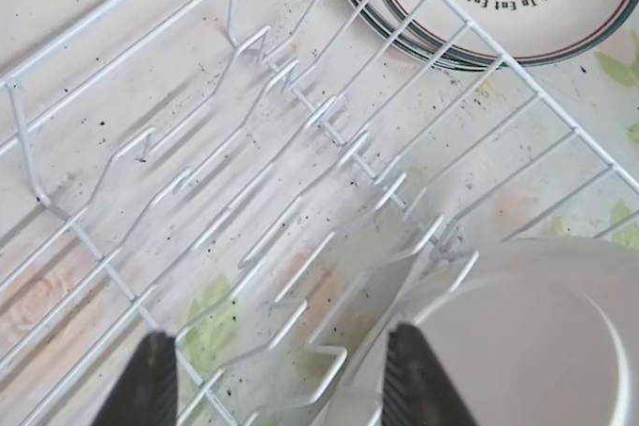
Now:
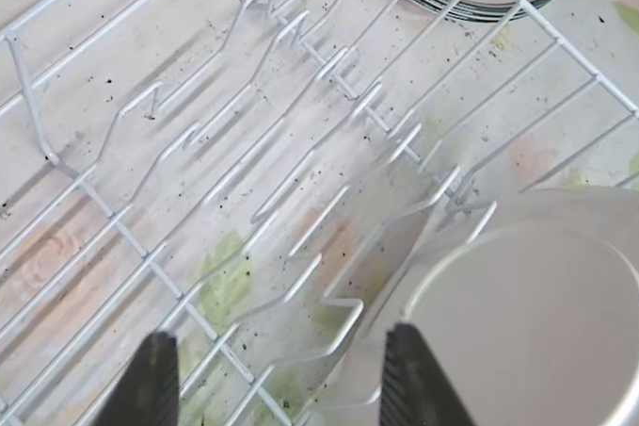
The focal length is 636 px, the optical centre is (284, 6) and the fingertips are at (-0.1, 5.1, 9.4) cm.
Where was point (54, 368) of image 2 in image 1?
[40, 411]
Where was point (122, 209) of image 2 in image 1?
[112, 252]
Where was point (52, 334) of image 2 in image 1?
[38, 377]
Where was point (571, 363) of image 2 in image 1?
[549, 412]
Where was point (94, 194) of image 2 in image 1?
[84, 237]
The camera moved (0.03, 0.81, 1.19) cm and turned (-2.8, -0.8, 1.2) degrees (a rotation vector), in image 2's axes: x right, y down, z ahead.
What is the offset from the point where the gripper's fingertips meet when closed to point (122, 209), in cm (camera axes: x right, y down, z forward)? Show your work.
Same point in image 1: (112, 252)
Lens distortion: small, but non-square pixels can throw off triangulation
Depth by eye ≈ 31.9 cm
Right of the camera ≈ -8.1 cm
Down from the camera ≈ 9.5 cm
Offset = (right, down, depth) - fingertips = (-8.1, 9.5, 31.9) - (-0.1, 5.1, 9.4) = (-8.0, 4.4, 22.5) cm
Between the fingers? no
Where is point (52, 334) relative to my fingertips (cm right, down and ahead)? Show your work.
Same point in image 1: (38, 377)
Lens distortion: small, but non-square pixels can throw off triangulation
Depth by eye ≈ 31.1 cm
Right of the camera ≈ -11.4 cm
Down from the camera ≈ 15.0 cm
Offset = (right, down, depth) - fingertips = (-11.4, 15.0, 31.1) - (-0.1, 5.1, 9.4) = (-11.3, 9.9, 21.7) cm
Between the fingers? no
